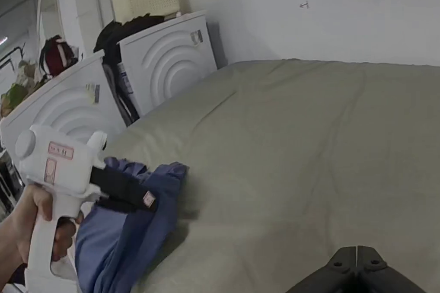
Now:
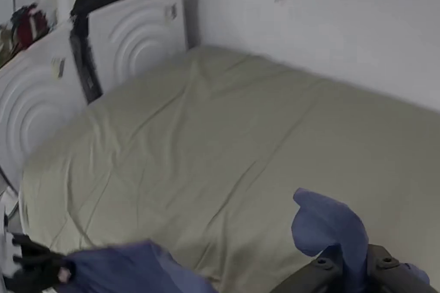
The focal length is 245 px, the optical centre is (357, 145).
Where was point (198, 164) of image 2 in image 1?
[275, 134]
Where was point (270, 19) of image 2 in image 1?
[297, 24]
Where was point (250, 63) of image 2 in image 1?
[288, 64]
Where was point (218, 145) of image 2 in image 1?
[290, 117]
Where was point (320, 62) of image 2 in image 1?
[353, 52]
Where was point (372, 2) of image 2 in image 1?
out of view
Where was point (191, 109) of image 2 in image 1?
[248, 101]
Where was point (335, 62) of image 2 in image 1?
[368, 49]
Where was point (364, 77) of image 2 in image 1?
[398, 56]
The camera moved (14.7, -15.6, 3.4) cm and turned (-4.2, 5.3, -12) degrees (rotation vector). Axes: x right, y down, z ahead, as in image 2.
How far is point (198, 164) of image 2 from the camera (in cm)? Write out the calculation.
Match in image 1: (275, 134)
Lens distortion: too large to triangulate
Estimated depth ≈ 49.9 cm
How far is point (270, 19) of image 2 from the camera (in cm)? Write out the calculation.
Match in image 1: (297, 24)
Lens distortion: too large to triangulate
Estimated depth ≈ 99.2 cm
